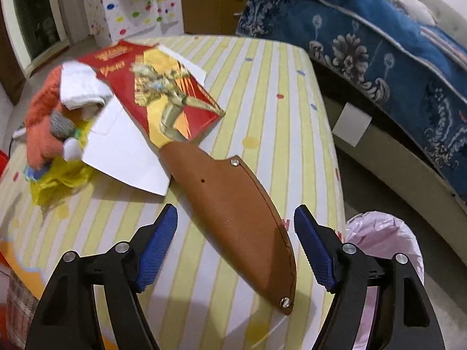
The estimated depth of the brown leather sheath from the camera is 12.9 cm.
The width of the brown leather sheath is 5.0 cm.
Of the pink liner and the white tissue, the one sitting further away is the pink liner.
